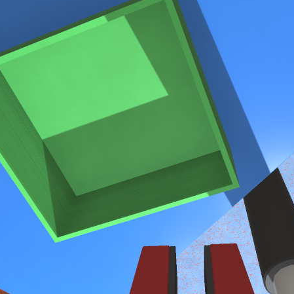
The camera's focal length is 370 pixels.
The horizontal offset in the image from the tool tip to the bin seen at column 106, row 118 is 3.7 inches left.
